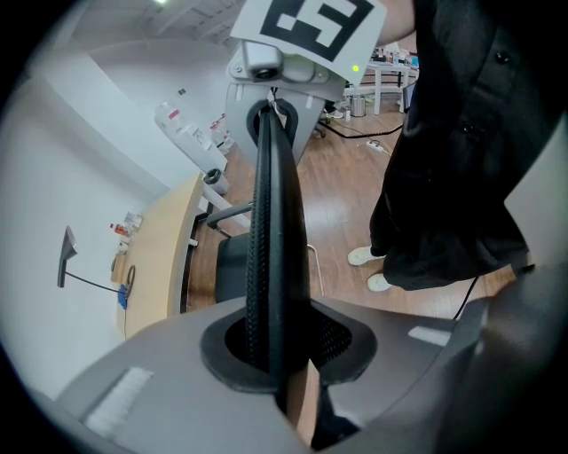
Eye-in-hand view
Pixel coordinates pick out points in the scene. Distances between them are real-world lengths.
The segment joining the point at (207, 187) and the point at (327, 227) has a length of 90.9 cm.
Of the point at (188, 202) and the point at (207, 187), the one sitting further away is the point at (207, 187).
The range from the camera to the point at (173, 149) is 116.4 cm.
